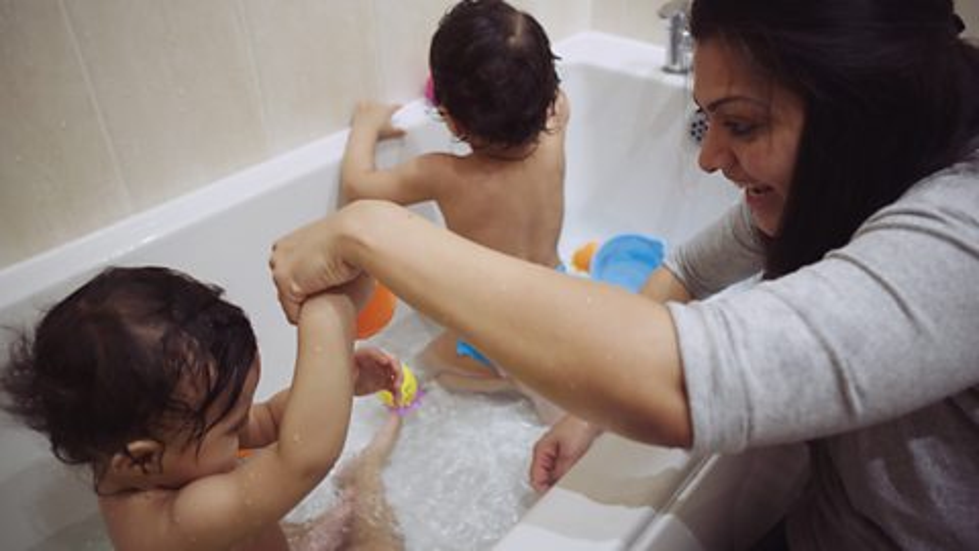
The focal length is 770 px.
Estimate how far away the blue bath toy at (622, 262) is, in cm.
159.4
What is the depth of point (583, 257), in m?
1.714
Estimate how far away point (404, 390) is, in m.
1.284
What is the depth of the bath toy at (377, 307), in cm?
124.1
